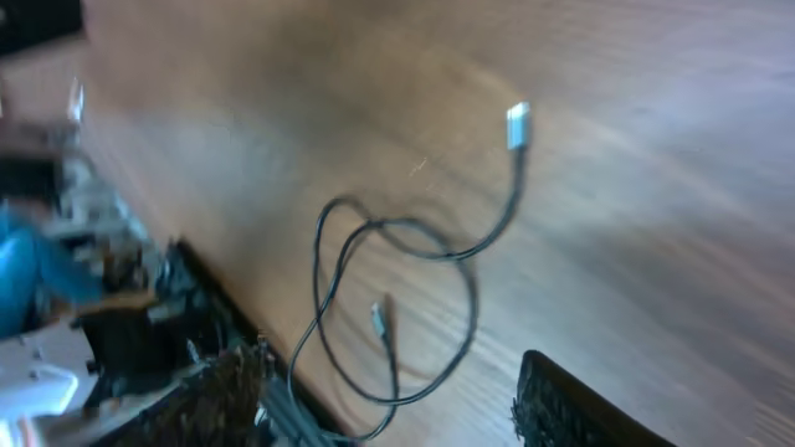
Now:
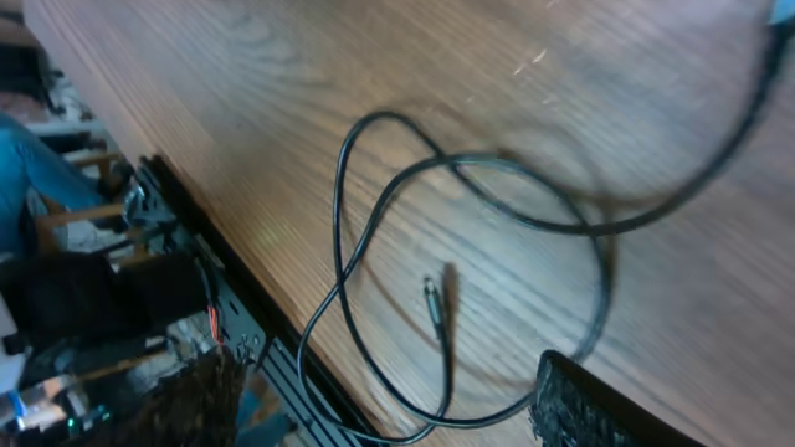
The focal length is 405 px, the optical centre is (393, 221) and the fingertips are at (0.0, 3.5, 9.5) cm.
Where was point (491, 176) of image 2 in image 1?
[403, 233]
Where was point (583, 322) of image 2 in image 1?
[464, 319]
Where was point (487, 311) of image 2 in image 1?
[412, 322]
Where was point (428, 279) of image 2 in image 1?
[375, 306]
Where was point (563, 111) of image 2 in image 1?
[437, 192]
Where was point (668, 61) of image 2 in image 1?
[481, 164]
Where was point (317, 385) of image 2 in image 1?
[303, 402]
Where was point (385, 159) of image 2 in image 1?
[344, 230]
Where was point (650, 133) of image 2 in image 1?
[477, 201]
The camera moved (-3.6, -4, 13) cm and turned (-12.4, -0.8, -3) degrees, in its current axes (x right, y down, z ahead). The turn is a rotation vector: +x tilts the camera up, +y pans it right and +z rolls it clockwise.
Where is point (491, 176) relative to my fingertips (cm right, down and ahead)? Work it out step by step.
In image 1: (403, 233)
Lens distortion: small
With the camera's turn undone = (403, 233) rotated by (12.4, 0.8, 3) degrees = (411, 145)
Disparity in x = 411 - 491 = -80 px
Pixels from centre = 411 - 393 = 18 px
Depth = (focal length * move right - pixels from centre * move ahead) / disparity = (405 * (-3.6) - 18 * 13) / (-80) = (-1458 - 234) / (-80) = -1692 / (-80) = 21.1 cm
Right of the camera = (x - centre x) * depth / focal length = (491 - 393) * 21.1 / 405 = 5.1 cm
Down from the camera = (y - centre y) * depth / focal length = (176 - 221) * 21.1 / 405 = -2.3 cm
From the fingertips = (right, down, depth) - fingertips = (5.1, -2.3, 21.1) - (0.0, 3.5, 9.5) = (5.1, -5.8, 11.6) cm
If I closed now, would that point be between the fingertips? no
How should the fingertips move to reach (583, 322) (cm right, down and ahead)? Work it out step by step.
In image 1: (464, 319)
Lens distortion: small
With the camera's turn undone = (464, 319) rotated by (12.4, 0.8, 3) degrees = (465, 233)
Disparity in x = 465 - 583 = -118 px
Pixels from centre = 465 - 393 = 72 px
Depth = (focal length * move right - pixels from centre * move ahead) / disparity = (405 * (-3.6) - 72 * 13) / (-118) = (-1458 - 936) / (-118) = -2394 / (-118) = 20.3 cm
Right of the camera = (x - centre x) * depth / focal length = (583 - 393) * 20.3 / 405 = 9.5 cm
Down from the camera = (y - centre y) * depth / focal length = (322 - 221) * 20.3 / 405 = 5.1 cm
From the fingertips = (right, down, depth) - fingertips = (9.5, 5.1, 20.3) - (0.0, 3.5, 9.5) = (9.5, 1.6, 10.8) cm
If I closed now, would that point be between the fingertips? no
